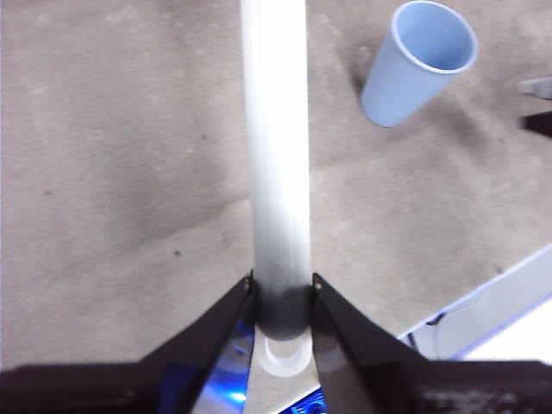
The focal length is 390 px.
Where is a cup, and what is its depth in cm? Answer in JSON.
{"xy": [429, 43], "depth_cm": 39.4}
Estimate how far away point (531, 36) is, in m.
0.557
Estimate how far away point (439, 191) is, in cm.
42.6
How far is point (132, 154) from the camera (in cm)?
37.1
